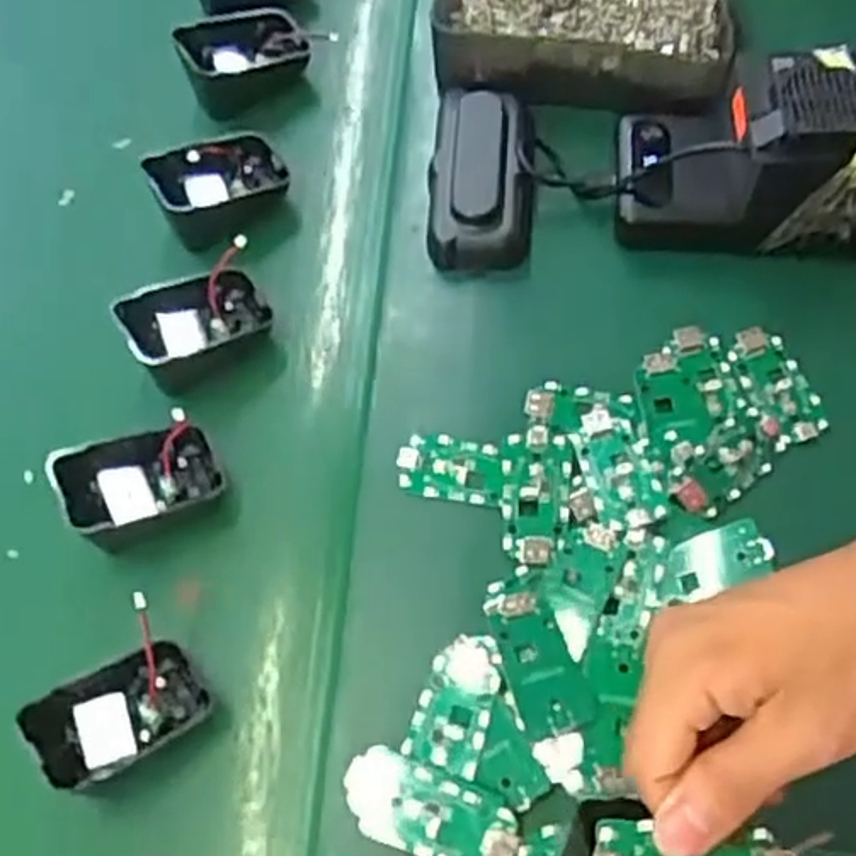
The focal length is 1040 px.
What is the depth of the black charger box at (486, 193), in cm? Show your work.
Edges: (485, 90), (478, 273)
Physical span ≈ 9.7 cm
Span in pixels = √((485 - 478)² + (273 - 90)²) = 183 px
Distance = focal length × physical span / span in pixels = 1040 × 9.7 / 183 = 55.1 cm
